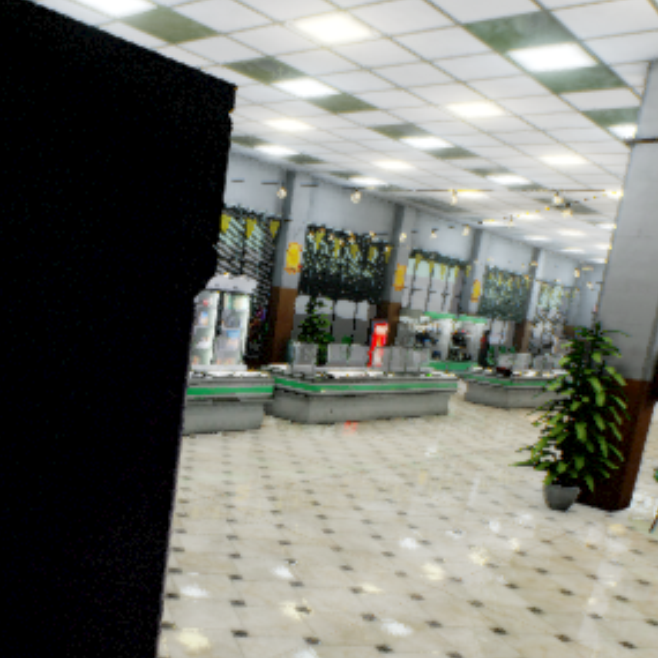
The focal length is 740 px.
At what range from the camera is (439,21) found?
857 cm

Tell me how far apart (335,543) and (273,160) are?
12.8m

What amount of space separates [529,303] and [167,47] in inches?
925

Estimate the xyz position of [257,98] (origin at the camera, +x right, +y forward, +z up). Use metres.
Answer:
(-1.23, 12.26, 3.54)

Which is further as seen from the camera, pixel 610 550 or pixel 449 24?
pixel 449 24

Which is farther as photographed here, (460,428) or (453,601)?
(460,428)

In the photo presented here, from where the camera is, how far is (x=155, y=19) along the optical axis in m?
9.10

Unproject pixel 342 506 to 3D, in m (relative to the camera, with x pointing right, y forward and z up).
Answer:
(0.11, 7.47, -1.84)

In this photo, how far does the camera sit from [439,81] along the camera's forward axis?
34.9 ft

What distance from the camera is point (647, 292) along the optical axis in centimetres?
906

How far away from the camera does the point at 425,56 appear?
31.8 ft

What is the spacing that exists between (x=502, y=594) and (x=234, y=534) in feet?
7.10

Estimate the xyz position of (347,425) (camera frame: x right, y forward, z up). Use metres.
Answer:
(0.24, 12.65, -1.71)

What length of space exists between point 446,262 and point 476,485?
16773 millimetres

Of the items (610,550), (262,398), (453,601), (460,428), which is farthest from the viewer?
(460,428)

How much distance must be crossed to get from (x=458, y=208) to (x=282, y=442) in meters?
13.7

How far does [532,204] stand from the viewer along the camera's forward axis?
20.3 metres

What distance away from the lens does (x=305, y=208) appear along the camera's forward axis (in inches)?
756

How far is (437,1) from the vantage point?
803 cm

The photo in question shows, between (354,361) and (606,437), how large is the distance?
1220cm

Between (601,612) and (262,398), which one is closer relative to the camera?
(601,612)

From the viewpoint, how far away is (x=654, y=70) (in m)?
9.24

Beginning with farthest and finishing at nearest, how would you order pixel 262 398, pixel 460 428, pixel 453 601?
pixel 460 428
pixel 262 398
pixel 453 601
